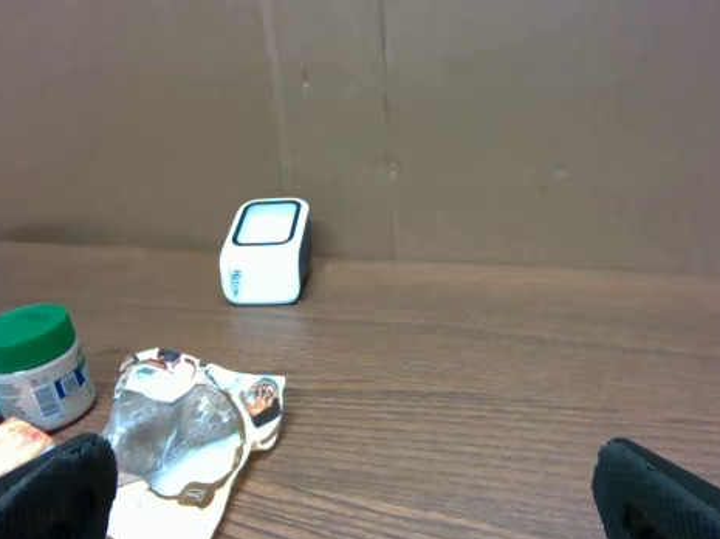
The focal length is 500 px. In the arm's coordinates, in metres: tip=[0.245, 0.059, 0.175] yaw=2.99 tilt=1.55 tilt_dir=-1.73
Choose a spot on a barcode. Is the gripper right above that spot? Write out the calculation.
Barcode: at (47, 401)
Where the gripper would land: below the picture
Gap right in the picture ≈ -0.250 m
Gap up in the picture ≈ 0.230 m
Picture right, in the arm's axes = (cos(yaw), sin(yaw)) = (cos(2.99), sin(2.99)) = (-0.989, 0.151)
Picture up, in the arm's axes = (-sin(yaw), cos(yaw)) = (-0.151, -0.989)
Move = gap right × picture right + gap up × picture up = -0.250 × (-0.989, 0.151) + 0.230 × (-0.151, -0.989) = (0.213, -0.265) m
Goal = tip + move = (0.245, 0.059) + (0.213, -0.265) = (0.458, -0.206) m
Distance to move = √(0.213² + (-0.265)²) = 0.340 m
Lined up (within 0.02 m)? 0.340 ≥ 0.02, so no
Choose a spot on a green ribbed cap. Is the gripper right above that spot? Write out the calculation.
Green ribbed cap: at (27, 335)
Where the gripper would land: below the picture
Gap right in the picture ≈ -0.255 m
Gap up in the picture ≈ 0.243 m
Picture right, in the arm's axes = (cos(yaw), sin(yaw)) = (cos(2.99), sin(2.99)) = (-0.989, 0.151)
Picture up, in the arm's axes = (-sin(yaw), cos(yaw)) = (-0.151, -0.989)
Move = gap right × picture right + gap up × picture up = -0.255 × (-0.989, 0.151) + 0.243 × (-0.151, -0.989) = (0.216, -0.279) m
Goal = tip + move = (0.245, 0.059) + (0.216, -0.279) = (0.461, -0.220) m
Distance to move = √(0.216² + (-0.279)²) = 0.353 m
Lined up (within 0.02 m)? 0.353 ≥ 0.02, so no
